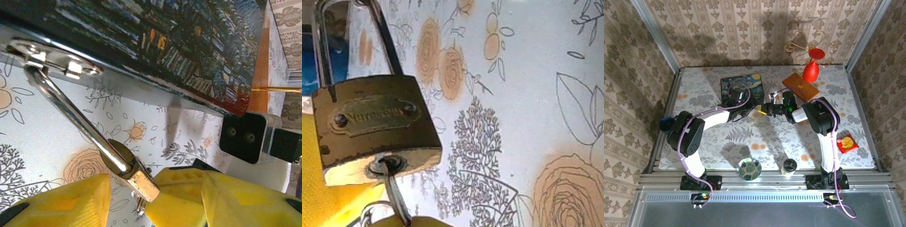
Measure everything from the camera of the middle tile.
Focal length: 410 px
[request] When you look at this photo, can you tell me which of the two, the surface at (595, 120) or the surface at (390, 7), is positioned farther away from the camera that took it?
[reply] the surface at (390, 7)
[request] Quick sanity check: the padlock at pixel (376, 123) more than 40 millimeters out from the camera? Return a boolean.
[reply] true
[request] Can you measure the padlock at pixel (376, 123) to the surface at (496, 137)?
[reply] 76 millimeters
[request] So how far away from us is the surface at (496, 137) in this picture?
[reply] 168 millimeters
